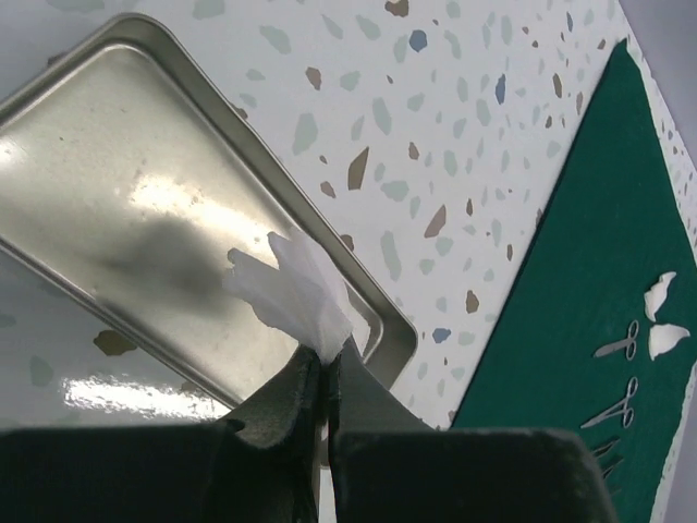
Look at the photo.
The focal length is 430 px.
[request] Distance of the surface at x=167, y=39 from the lens?
[reply] 15.6 cm
[request] Looking at this photo, is the surface at x=561, y=163 or the surface at x=486, y=34 farther from where the picture was taken?
[reply] the surface at x=561, y=163
[request] How far from the camera would you say the surface at x=288, y=119 is?
[reply] 20.8 cm
[request] What's the depth to the surface at x=341, y=126?
[reply] 22.8 cm
[request] Does the gap between the lens and the surface at x=669, y=364 exceed 100 cm? (yes/no)
[reply] no
